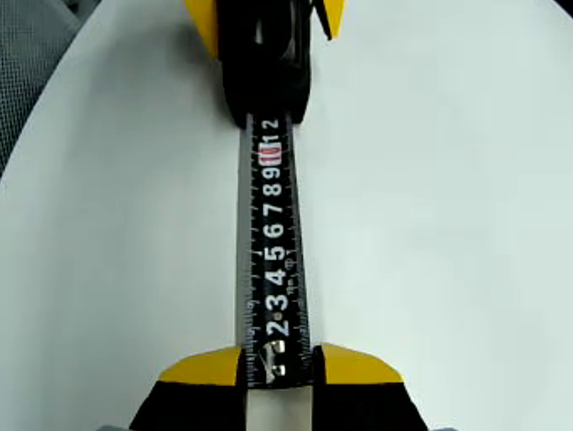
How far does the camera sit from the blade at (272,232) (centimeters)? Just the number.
14.7
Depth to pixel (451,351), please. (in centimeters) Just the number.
12.7
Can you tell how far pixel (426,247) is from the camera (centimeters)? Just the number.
14.9
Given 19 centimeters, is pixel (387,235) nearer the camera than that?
Yes.
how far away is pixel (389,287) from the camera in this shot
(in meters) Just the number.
0.141
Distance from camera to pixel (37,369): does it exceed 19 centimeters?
No.
